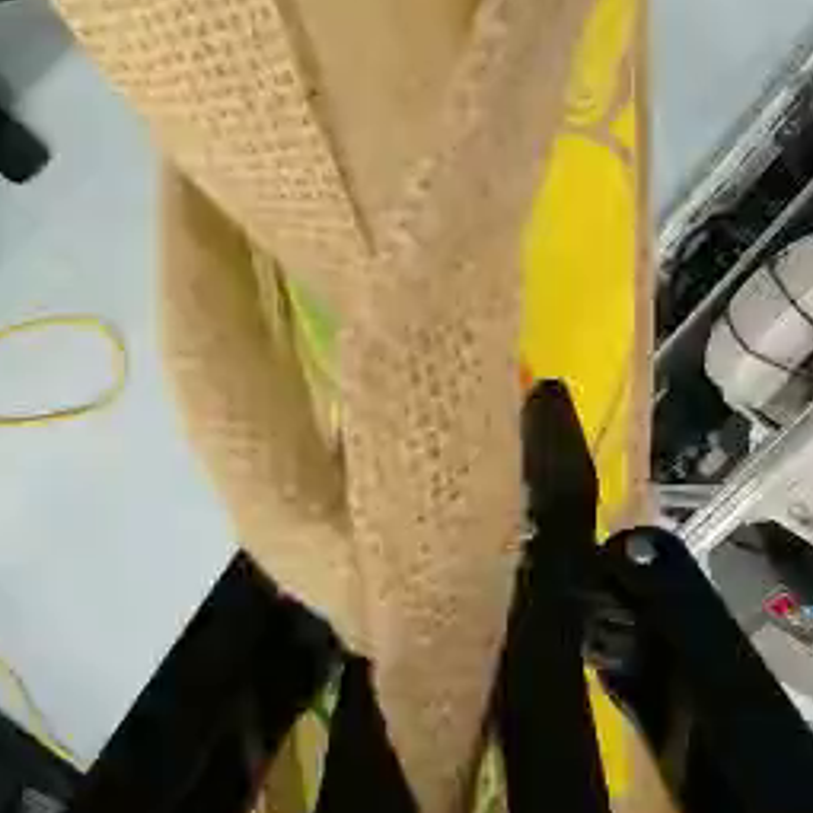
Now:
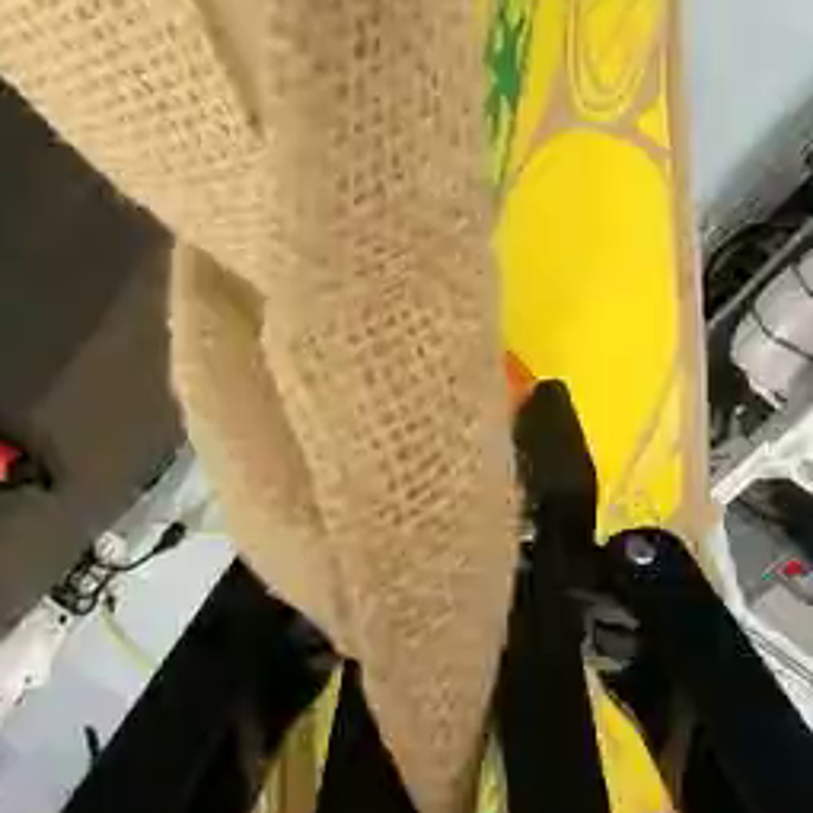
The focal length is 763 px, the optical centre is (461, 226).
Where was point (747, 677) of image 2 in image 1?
on the gripper
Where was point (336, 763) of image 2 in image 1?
on the gripper
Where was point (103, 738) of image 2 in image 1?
out of view
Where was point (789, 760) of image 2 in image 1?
on the gripper
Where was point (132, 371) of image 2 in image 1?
out of view
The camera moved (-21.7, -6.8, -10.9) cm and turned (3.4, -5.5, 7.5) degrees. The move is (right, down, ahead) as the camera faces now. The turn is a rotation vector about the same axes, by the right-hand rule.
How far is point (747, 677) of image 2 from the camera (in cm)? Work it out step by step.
In image 1: it moves with the camera, so can't triangulate
Depth ≈ 10.3 cm
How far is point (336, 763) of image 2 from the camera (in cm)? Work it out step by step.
In image 1: it moves with the camera, so can't triangulate
Depth ≈ 9.3 cm
